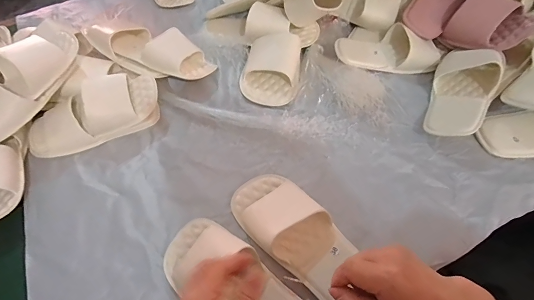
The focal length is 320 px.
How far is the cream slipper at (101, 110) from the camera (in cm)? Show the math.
Edge pixels: (28, 135), (157, 88)
True size across the view ≈ 23.6 cm
Size in the image = √((157 - 28)² + (135 - 88)²) = 137 px
Distance = focal length × true size / size in the image = 320 × 23.6 / 137 = 55.1 cm
